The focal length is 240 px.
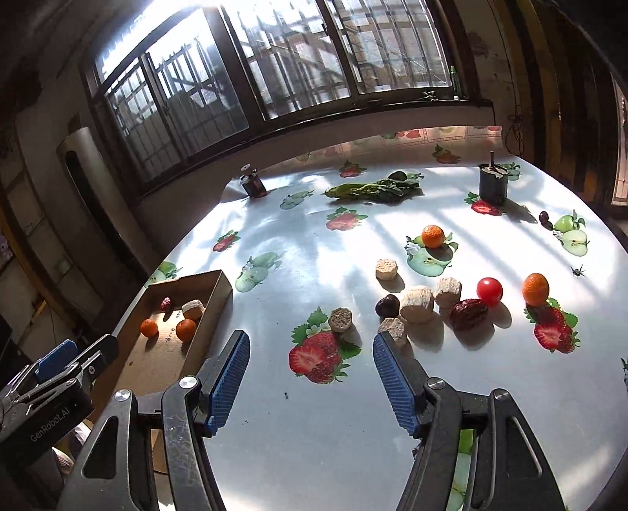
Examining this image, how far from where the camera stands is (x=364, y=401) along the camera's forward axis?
0.185 m

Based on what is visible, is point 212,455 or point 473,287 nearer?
point 212,455

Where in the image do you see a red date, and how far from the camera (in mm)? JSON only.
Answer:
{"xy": [469, 311], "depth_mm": 189}

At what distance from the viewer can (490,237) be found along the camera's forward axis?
0.272 metres

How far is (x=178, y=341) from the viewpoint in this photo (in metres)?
0.307

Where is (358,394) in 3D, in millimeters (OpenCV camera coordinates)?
(43, 109, 191)

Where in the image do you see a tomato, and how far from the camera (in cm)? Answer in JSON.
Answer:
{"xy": [490, 291], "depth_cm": 19.3}

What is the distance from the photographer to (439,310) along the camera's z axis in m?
0.226

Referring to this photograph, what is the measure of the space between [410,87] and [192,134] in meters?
1.500

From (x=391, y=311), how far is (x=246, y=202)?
574mm

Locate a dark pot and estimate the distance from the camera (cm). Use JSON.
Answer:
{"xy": [493, 183], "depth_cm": 30.3}

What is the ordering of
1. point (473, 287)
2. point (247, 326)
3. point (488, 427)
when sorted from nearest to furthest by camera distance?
point (488, 427) < point (473, 287) < point (247, 326)

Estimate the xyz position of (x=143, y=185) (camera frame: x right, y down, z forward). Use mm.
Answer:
(-1495, -771, 1684)

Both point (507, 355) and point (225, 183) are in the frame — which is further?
point (225, 183)

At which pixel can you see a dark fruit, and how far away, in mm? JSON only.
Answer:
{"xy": [387, 306], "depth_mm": 231}

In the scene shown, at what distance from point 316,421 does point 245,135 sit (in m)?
1.577

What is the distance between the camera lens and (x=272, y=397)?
212 mm

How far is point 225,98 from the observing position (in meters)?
1.179

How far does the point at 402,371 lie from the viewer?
0.081 m

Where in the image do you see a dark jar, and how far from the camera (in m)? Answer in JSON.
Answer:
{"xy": [255, 185], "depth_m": 0.672}

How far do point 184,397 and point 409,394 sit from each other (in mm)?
76

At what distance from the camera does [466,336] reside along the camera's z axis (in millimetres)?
192
